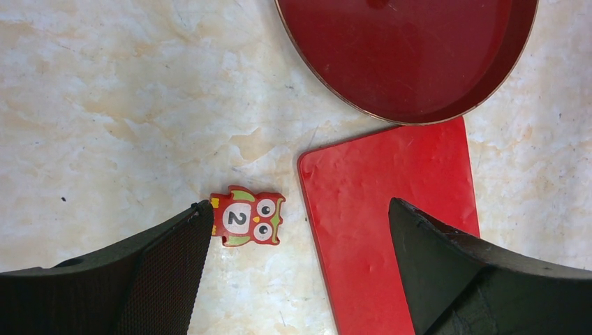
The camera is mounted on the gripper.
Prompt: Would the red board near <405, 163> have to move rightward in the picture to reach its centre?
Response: no

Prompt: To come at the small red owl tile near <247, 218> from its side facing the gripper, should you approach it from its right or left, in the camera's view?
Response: right

